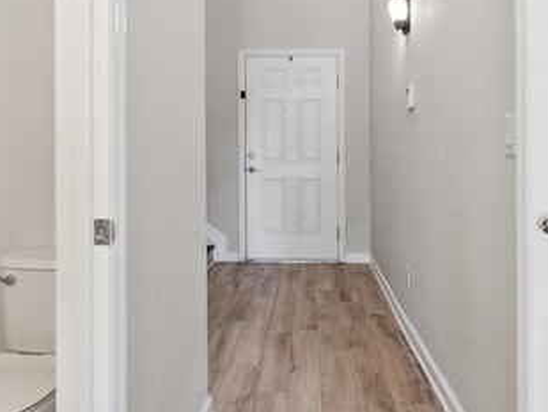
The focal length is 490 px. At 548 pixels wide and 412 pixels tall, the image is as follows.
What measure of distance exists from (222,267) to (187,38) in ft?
10.5

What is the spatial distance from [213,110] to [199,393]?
332 centimetres

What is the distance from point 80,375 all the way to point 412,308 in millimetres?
2062

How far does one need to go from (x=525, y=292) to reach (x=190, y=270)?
1063 millimetres

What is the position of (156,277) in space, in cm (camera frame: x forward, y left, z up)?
(138, 32, -19)

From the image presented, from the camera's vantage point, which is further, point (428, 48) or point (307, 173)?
point (307, 173)

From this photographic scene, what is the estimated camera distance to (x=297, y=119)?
15.4ft

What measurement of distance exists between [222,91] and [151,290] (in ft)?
12.1

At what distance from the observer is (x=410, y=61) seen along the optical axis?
273cm

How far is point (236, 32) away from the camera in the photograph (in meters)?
4.65

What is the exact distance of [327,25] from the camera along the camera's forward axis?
457cm

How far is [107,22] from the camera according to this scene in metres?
0.97

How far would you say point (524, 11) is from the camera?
1194 mm

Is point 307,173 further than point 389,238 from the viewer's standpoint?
Yes

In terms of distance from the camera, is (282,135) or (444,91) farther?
(282,135)

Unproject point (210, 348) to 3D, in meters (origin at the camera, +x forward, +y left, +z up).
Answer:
(2.74, 0.35, -0.76)

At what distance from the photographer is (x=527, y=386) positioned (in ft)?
4.15

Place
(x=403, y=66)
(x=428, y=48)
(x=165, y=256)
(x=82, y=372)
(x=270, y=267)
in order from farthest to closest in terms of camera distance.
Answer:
(x=270, y=267) → (x=403, y=66) → (x=428, y=48) → (x=165, y=256) → (x=82, y=372)

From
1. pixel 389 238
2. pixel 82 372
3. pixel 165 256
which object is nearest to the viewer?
pixel 82 372

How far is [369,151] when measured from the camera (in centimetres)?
464

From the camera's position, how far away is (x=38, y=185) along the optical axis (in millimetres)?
1951

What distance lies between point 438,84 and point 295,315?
1804 mm

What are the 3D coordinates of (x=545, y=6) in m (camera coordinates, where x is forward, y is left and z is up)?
(1.18, -0.69, 0.51)
